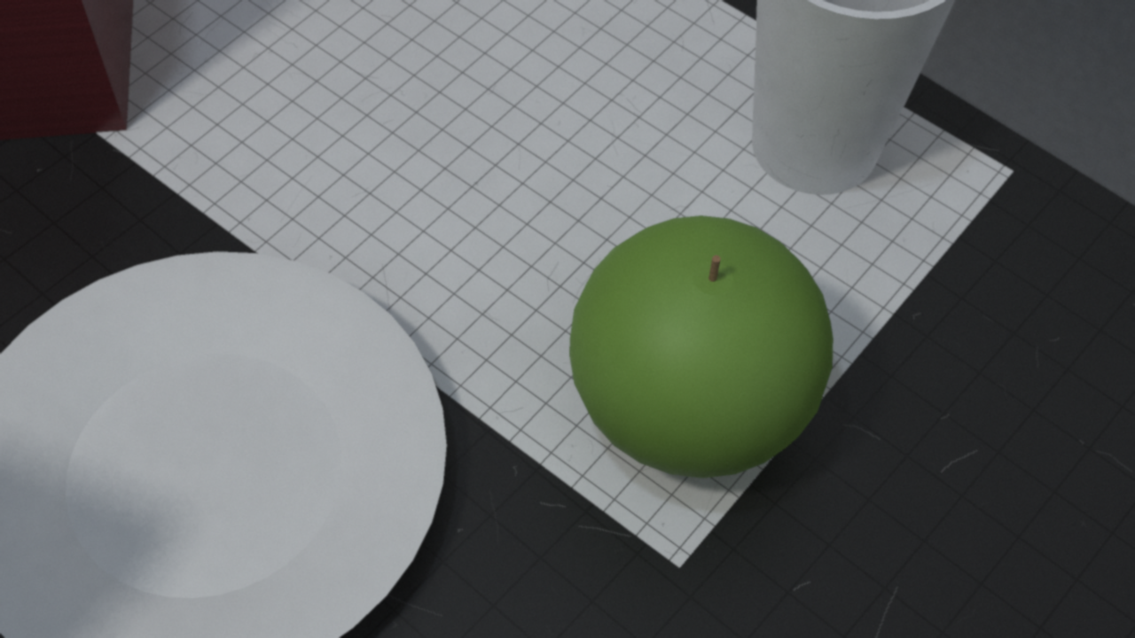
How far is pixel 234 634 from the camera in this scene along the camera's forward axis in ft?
1.492

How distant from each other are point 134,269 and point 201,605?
0.125 metres

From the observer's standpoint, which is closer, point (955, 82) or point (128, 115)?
point (128, 115)

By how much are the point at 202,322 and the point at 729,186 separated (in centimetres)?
19.9

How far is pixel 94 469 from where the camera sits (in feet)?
1.614

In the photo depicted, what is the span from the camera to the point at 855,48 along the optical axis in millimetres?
486

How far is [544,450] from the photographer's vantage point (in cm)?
50.4

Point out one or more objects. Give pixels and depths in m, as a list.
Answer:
- plate [212, 455]: 0.495 m

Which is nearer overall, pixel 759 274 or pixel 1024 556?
pixel 759 274

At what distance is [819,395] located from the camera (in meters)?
0.465

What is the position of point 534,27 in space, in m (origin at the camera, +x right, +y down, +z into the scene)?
(-0.013, -0.118, 0.608)

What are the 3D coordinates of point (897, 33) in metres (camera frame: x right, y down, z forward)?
(0.105, -0.091, 0.480)

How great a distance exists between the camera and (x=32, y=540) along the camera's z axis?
471 millimetres

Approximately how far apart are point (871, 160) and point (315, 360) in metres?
0.215

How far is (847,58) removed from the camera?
491 mm

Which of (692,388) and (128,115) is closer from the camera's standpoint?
(692,388)

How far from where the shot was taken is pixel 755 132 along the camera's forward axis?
1.851 feet

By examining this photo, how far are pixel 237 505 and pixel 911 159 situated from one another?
28.2 centimetres
